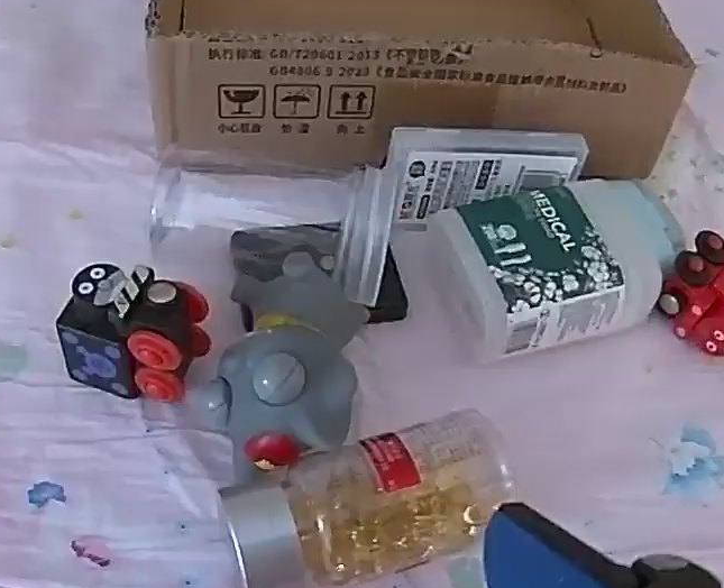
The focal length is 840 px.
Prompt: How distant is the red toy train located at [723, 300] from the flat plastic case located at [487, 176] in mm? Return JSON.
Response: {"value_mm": 121}

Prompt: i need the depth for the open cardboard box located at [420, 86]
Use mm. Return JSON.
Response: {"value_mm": 362}

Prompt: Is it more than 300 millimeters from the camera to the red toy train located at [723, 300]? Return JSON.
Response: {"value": true}

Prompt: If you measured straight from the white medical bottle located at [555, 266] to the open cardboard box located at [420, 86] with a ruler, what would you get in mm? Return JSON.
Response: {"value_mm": 101}

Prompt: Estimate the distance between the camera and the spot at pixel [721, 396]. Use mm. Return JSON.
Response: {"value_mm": 350}

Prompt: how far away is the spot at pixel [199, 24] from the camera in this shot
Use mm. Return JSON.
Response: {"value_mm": 440}

